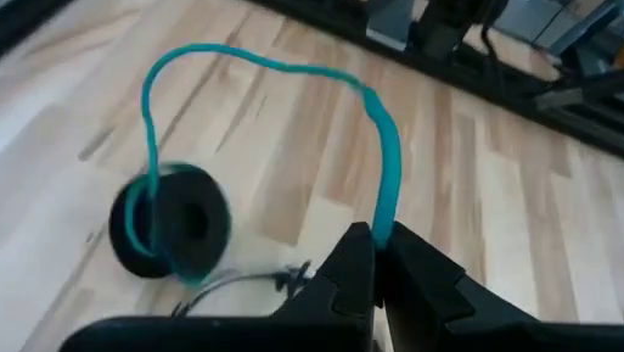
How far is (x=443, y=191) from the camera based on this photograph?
37.8cm

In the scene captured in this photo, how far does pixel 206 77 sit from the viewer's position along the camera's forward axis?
37.5 cm

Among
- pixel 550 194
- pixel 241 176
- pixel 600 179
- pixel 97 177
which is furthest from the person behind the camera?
pixel 600 179

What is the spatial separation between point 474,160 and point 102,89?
14.36 inches

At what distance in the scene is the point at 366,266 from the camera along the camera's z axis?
0.075 m

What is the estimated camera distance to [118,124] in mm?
321

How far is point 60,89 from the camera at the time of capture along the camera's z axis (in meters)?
0.324

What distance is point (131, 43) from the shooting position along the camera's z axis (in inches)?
14.72

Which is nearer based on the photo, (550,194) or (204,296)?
(204,296)

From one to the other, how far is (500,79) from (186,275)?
1.351 ft

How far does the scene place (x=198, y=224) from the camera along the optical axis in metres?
0.248

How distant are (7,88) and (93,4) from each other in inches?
4.96

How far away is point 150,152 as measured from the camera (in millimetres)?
305

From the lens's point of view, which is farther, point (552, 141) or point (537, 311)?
point (552, 141)

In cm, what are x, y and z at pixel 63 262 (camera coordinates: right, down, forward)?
(-15.7, 5.5, 25.5)

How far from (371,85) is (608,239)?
30.6 cm

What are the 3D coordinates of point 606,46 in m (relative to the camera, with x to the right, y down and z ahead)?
(0.935, -0.410, 1.191)

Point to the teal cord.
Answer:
(304, 72)

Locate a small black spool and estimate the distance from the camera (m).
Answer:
[175, 221], 0.242 m
